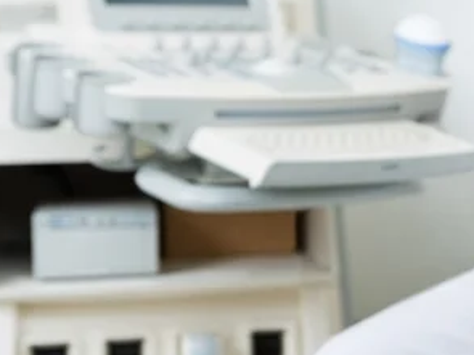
Prompt: How far into the scene is the small white box seen at (95, 240), counting from the camera?
Response: 6.7ft, roughly.

